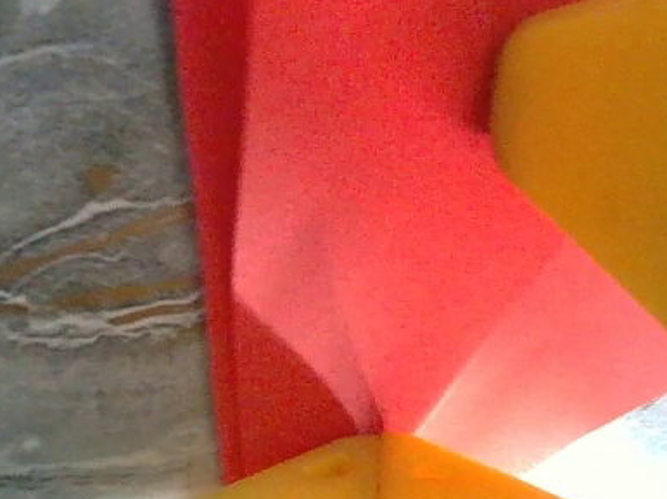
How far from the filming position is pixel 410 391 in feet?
0.31

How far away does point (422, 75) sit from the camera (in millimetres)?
69

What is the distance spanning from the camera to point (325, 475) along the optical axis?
79 mm

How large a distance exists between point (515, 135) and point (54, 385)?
53 millimetres

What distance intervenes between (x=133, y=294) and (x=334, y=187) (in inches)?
0.88

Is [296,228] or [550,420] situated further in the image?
[550,420]

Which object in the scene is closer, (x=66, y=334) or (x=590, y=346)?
(x=66, y=334)

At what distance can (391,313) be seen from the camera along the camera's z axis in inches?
3.31

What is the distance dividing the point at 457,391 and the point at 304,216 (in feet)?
0.14

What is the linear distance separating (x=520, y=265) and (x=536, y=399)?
0.03 meters

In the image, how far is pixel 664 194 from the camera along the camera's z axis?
55 mm

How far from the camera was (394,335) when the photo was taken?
0.283 feet

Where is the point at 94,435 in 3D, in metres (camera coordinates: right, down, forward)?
(-0.024, 0.019, 0.071)

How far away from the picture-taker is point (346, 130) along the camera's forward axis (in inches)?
2.65

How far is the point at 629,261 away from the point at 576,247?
3.9 cm

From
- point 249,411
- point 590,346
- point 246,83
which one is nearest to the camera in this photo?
point 246,83

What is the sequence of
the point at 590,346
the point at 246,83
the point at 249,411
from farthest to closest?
1. the point at 590,346
2. the point at 249,411
3. the point at 246,83

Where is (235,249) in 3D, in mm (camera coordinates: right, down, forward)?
(-10, 0, 68)

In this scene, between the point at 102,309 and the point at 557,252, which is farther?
the point at 557,252

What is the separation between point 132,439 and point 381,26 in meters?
0.05

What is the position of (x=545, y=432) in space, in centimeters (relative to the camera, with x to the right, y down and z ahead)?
(3.8, 3.3, 12.2)

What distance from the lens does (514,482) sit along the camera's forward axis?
75mm

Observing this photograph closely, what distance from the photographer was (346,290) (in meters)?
0.08
